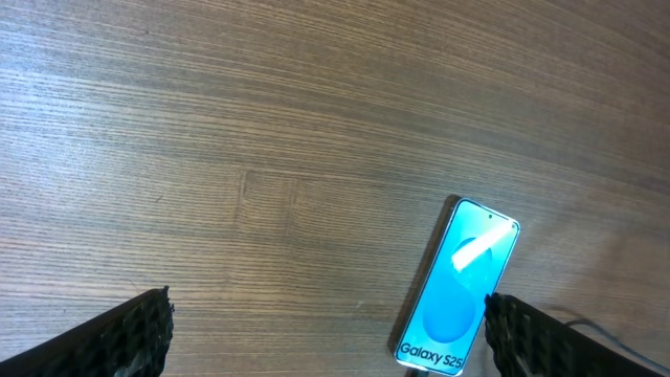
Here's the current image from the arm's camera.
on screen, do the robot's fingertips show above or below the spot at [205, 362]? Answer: Above.
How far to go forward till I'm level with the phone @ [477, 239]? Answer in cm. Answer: 16.9 centimetres.
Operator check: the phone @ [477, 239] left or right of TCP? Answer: Right.
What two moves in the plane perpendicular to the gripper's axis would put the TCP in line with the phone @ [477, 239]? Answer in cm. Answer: 12.1 centimetres right; 9.2 centimetres down.
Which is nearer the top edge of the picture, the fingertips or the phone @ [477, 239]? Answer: The phone @ [477, 239].
